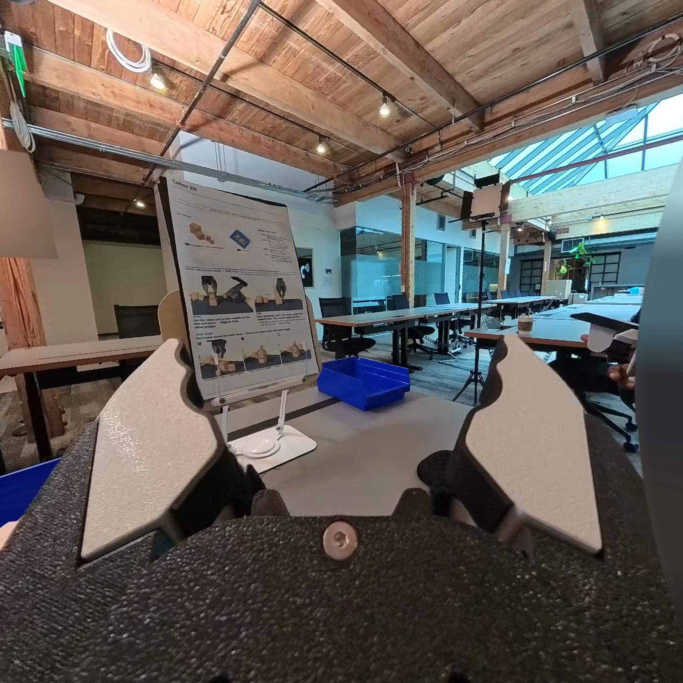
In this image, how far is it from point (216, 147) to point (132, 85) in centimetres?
133.5

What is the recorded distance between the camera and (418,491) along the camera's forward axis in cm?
6.0

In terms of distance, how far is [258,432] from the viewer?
2.479 ft

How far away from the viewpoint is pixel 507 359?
3.92 inches

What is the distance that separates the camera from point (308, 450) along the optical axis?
662mm

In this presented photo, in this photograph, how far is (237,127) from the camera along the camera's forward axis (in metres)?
4.126

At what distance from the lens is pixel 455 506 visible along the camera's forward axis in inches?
18.95

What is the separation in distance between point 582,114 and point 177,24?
4.238 m

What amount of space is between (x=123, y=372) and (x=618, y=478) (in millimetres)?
2111

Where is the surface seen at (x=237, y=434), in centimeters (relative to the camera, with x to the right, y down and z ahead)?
(-27.3, 24.4, 75.2)

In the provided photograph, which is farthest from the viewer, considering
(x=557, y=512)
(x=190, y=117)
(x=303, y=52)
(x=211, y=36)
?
(x=190, y=117)

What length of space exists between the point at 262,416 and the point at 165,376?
0.819 metres

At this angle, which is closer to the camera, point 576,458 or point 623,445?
point 576,458

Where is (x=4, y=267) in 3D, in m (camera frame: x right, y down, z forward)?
(-2.293, -0.504, 1.947)

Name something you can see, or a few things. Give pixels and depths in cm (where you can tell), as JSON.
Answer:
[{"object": "empty blue bin", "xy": [364, 382]}, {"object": "sheet", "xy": [236, 288], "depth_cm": 61.4}, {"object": "grey table", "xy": [369, 443], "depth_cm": 69.5}]

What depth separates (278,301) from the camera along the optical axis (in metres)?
0.677

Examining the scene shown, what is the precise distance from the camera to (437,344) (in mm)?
4754

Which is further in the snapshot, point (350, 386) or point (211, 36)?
point (211, 36)
